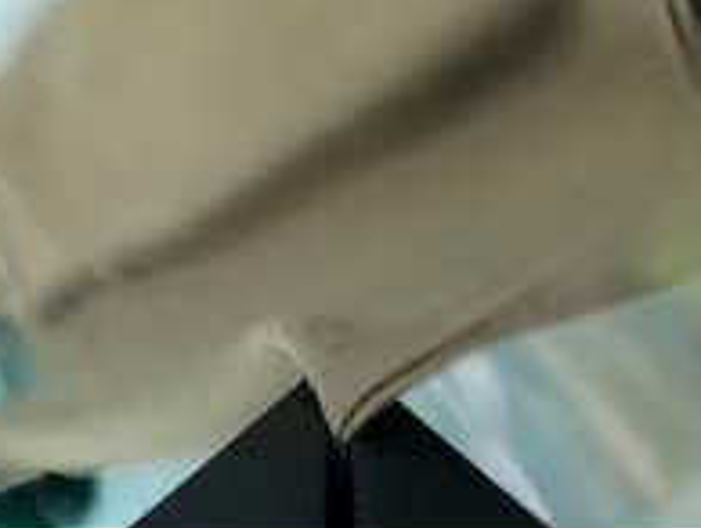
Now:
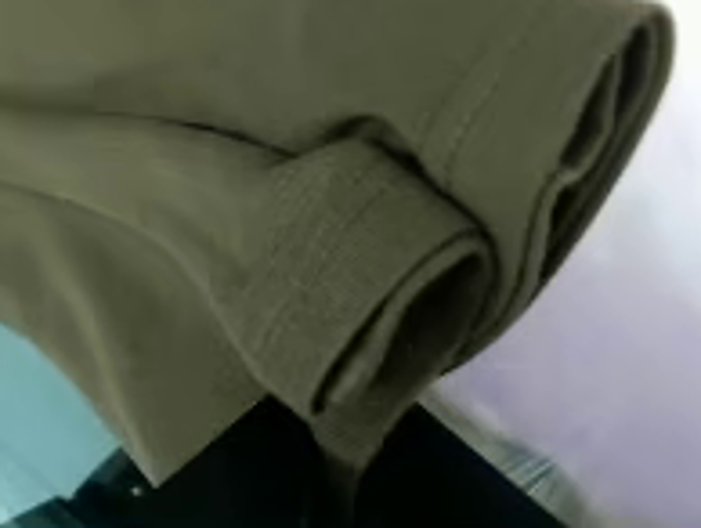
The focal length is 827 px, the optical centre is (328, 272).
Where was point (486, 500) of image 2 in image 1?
on the gripper
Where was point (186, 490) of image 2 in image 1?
on the gripper
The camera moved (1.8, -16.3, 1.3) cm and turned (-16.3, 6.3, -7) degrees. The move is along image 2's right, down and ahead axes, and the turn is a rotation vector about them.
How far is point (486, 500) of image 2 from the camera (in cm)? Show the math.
In image 1: it moves with the camera, so can't triangulate
Depth ≈ 12.9 cm
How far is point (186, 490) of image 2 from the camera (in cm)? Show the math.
In image 1: it moves with the camera, so can't triangulate
Depth ≈ 13.1 cm
